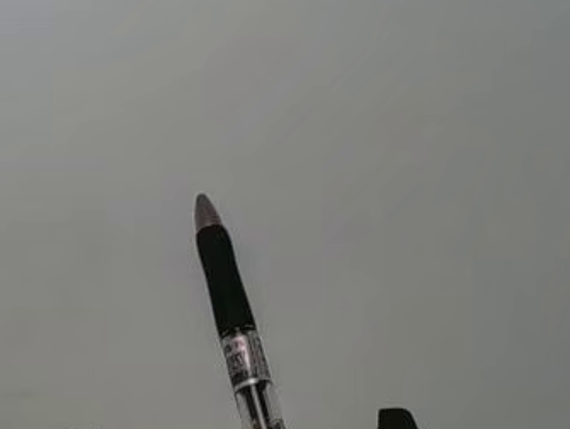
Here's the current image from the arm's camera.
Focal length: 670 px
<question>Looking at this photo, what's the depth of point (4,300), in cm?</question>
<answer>21.4 centimetres</answer>
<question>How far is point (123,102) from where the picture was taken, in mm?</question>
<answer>258 millimetres</answer>
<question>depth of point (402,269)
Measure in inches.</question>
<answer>8.6 inches</answer>
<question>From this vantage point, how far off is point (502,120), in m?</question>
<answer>0.251 metres</answer>
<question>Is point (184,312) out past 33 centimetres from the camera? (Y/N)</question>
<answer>N</answer>
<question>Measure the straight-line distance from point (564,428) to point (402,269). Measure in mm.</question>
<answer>63 millimetres</answer>
